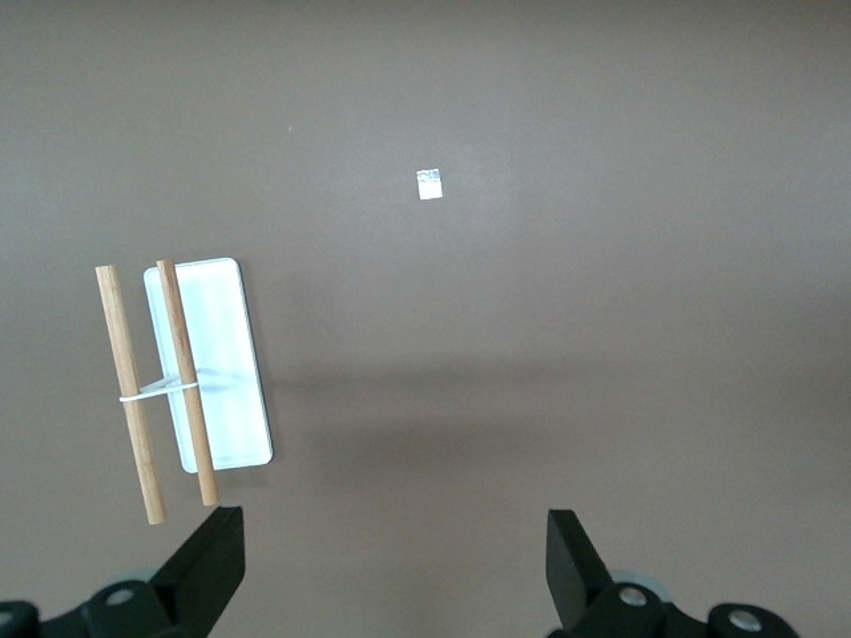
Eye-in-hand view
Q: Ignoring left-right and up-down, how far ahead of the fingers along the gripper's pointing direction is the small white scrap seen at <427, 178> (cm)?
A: About 41 cm.
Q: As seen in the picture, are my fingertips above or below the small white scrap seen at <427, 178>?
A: Below.
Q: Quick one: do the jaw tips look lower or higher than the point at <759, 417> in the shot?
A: Lower.
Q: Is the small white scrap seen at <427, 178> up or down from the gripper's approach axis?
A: Up.
